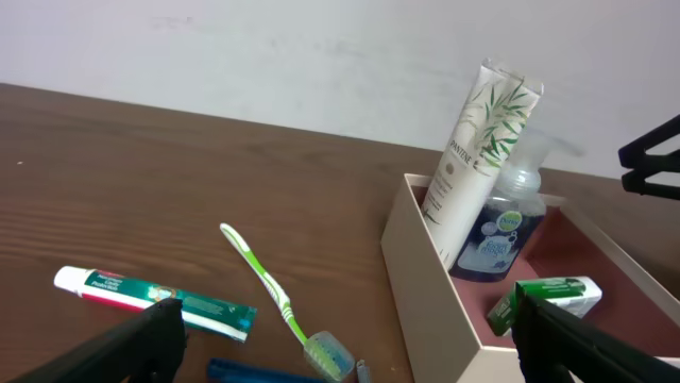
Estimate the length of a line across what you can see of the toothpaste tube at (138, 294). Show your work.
Actual span ≈ 14.7 cm
Edge pixels: (58, 272), (250, 325)
Span in pixels = sqrt((250 - 58)^2 + (325 - 272)^2) = 199 px
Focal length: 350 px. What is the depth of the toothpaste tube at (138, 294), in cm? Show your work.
Depth = focal length * actual span / span in pixels = 350 * 14.7 / 199 = 25.9 cm
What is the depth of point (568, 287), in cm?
30.0
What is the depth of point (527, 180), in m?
0.314
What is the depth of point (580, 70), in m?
0.599
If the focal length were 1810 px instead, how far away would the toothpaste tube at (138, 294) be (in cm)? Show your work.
Depth = focal length * actual span / span in pixels = 1810 * 14.7 / 199 = 133.7 cm
